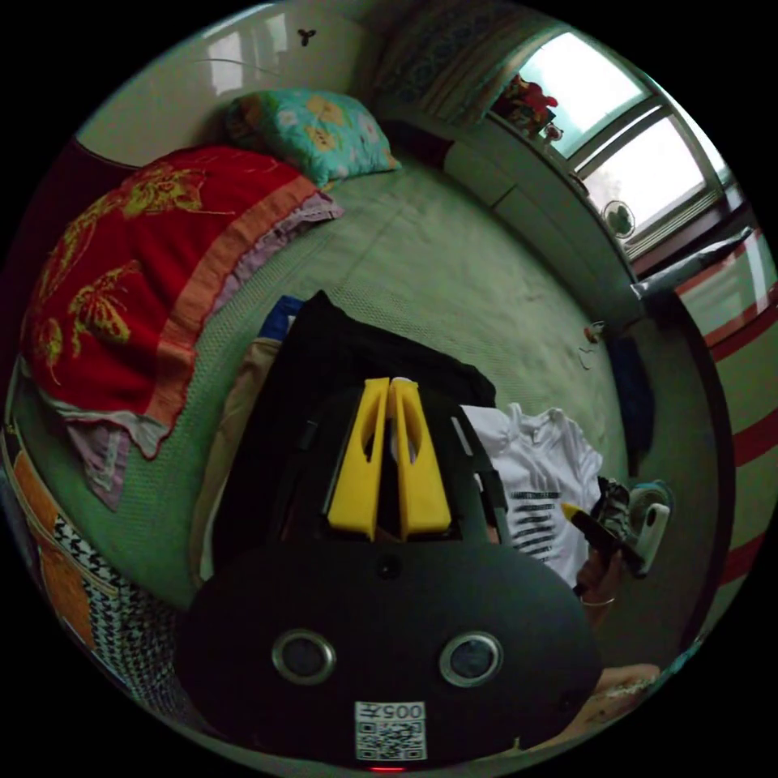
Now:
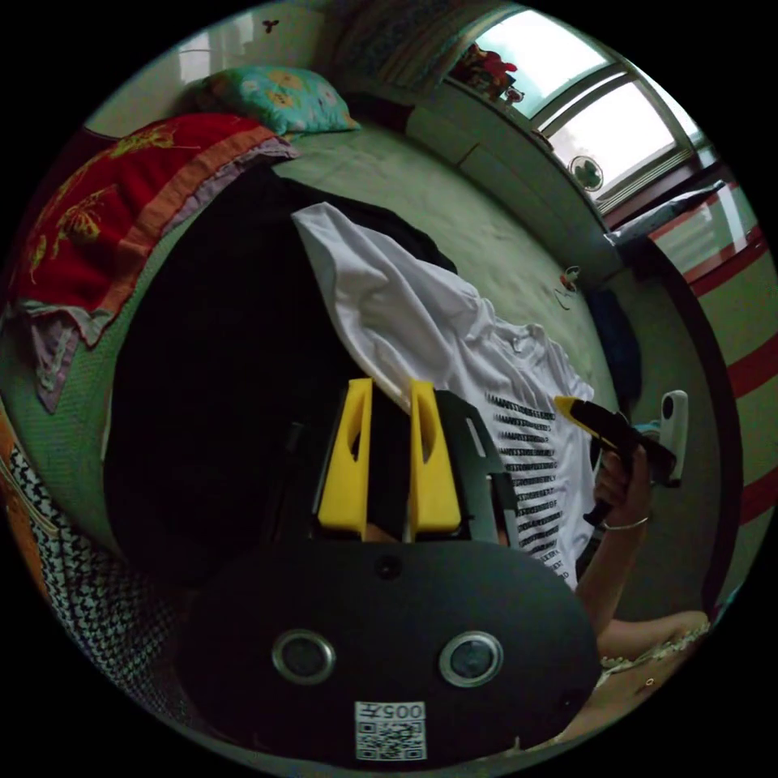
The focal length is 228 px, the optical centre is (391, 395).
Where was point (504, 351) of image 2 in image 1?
[525, 447]
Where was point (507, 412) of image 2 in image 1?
[522, 502]
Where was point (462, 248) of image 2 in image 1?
[498, 332]
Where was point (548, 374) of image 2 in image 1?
[561, 454]
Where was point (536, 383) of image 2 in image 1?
[549, 468]
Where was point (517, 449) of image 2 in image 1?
[524, 530]
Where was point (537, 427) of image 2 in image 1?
[543, 508]
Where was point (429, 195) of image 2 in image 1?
[469, 261]
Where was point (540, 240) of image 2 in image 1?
[568, 287]
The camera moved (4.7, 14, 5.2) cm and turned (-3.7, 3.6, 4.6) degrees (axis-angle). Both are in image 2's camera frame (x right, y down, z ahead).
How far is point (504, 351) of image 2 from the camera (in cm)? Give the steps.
Same point in image 1: (525, 447)
Lens distortion: too large to triangulate
Depth ≈ 39.4 cm
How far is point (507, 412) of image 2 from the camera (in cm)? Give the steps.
Same point in image 1: (522, 502)
Lens distortion: too large to triangulate
Depth ≈ 36.9 cm
